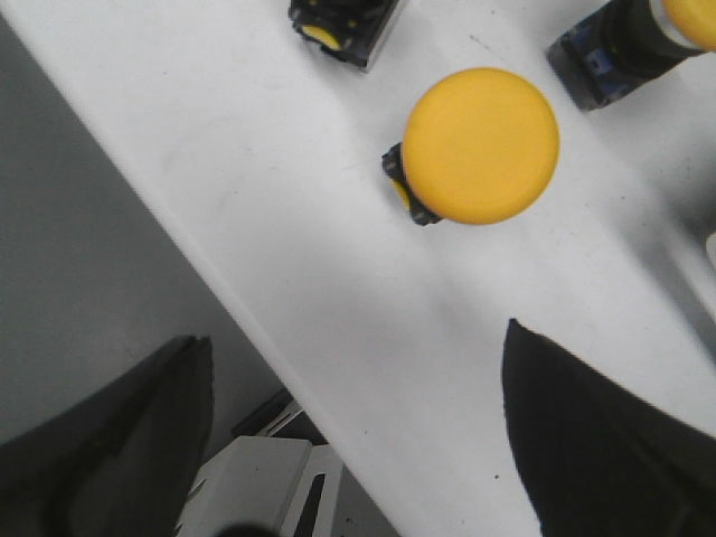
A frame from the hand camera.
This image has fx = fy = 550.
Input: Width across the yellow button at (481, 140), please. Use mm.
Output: Something like 38 mm.
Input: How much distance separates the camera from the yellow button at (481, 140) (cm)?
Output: Depth: 13.4 cm.
